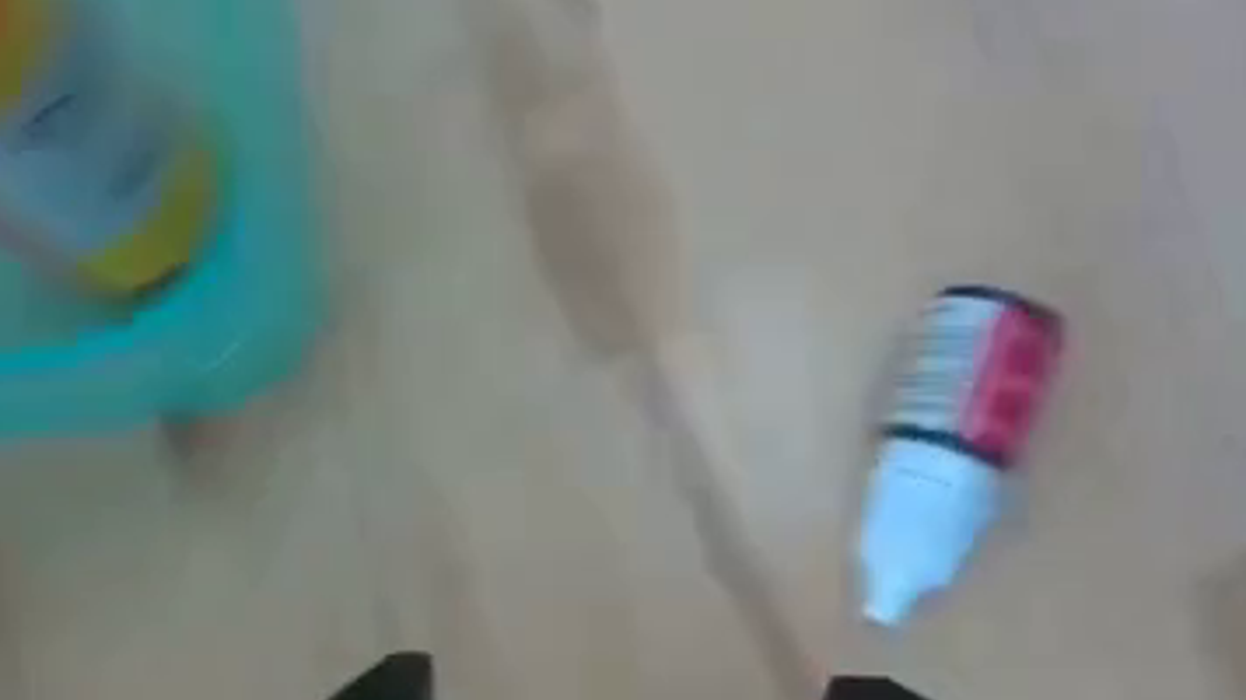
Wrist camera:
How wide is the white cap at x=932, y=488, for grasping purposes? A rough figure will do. approx. 15 millimeters
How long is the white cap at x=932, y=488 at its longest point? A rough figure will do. approx. 25 millimeters
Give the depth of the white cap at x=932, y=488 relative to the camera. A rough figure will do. approx. 156 millimeters
